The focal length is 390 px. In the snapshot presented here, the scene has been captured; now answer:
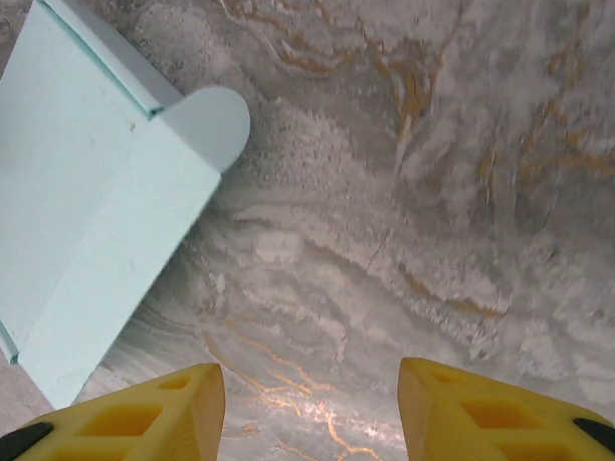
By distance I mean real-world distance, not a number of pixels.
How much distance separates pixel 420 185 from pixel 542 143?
0.137 ft

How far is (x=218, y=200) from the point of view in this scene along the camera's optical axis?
190mm

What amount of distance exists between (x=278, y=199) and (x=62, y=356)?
0.13 metres

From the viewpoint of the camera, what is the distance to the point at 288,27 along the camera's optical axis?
0.17m

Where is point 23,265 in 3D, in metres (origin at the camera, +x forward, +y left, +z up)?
(0.193, 0.141, -0.017)

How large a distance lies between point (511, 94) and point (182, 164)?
120 millimetres

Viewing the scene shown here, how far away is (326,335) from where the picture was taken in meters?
0.17

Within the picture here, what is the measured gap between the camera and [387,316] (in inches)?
6.09

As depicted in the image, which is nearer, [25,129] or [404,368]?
[404,368]

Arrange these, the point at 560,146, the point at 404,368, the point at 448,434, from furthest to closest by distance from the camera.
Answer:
1. the point at 560,146
2. the point at 404,368
3. the point at 448,434

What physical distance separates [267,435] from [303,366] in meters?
0.04

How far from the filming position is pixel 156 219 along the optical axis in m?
0.15

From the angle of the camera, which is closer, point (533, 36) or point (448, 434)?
point (448, 434)

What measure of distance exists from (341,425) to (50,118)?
0.19 metres

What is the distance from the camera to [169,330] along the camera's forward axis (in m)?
0.21

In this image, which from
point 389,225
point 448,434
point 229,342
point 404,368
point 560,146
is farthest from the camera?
point 229,342

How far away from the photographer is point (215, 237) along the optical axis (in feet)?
0.63

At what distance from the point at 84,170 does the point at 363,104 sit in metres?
0.12

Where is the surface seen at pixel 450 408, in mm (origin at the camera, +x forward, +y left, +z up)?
(67, -25, -31)

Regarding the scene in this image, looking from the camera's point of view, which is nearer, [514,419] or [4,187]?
[514,419]

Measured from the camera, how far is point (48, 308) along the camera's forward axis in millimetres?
182

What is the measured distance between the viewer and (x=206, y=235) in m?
0.19

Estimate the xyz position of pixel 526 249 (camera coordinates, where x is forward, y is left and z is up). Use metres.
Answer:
(0.133, -0.074, -0.007)
